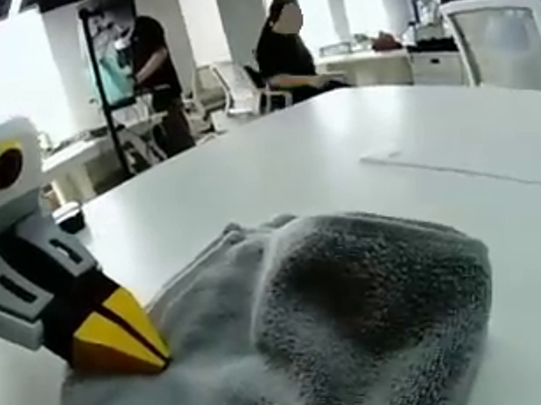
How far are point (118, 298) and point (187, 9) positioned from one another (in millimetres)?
4737

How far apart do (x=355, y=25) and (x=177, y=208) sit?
629.5cm

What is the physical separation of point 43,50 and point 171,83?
9.169 feet

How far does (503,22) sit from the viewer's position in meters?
0.81

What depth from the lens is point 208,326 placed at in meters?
0.18

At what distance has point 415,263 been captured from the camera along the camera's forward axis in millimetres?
129

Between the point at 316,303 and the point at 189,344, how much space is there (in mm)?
76

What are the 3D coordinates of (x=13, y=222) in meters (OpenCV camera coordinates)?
(-0.156, 0.004, 0.187)

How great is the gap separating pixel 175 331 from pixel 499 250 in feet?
0.70

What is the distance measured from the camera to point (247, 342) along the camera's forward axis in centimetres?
16.2

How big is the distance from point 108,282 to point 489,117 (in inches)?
23.14

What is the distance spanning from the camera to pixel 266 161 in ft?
1.75

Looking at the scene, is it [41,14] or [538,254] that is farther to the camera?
[41,14]

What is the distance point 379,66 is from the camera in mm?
2941

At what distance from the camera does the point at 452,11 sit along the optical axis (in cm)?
99.5

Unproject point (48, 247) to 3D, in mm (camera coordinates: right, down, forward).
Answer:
(-133, 20, 193)

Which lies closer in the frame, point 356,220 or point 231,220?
point 356,220

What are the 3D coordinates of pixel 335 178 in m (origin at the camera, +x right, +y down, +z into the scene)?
(0.070, -0.027, 0.403)

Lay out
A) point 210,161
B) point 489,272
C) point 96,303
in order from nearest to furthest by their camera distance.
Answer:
point 489,272
point 96,303
point 210,161

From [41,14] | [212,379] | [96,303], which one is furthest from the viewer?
[41,14]

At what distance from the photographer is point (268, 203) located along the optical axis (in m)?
0.39

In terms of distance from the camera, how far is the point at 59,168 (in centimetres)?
188.9

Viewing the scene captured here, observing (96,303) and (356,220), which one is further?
(96,303)
